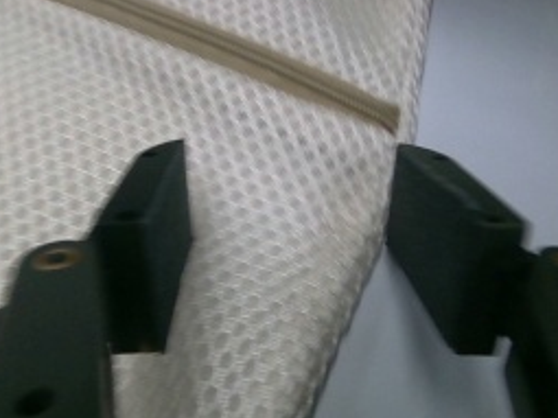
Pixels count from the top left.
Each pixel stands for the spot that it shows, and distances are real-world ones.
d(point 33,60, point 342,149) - 8.7 cm.
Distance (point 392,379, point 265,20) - 10.1 cm.
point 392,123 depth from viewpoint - 12.6 cm.
